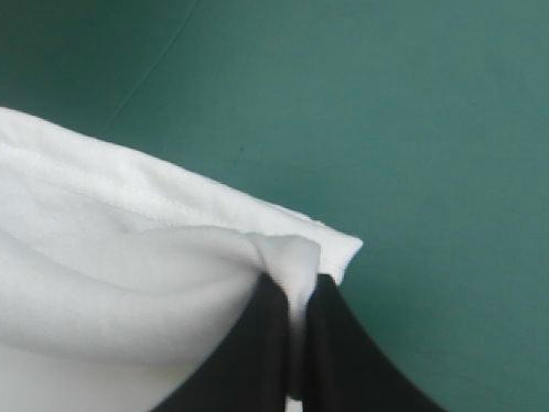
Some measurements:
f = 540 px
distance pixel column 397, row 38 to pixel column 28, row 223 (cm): 13.6
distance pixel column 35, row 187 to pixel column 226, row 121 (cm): 6.4
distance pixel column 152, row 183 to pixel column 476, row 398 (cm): 12.6
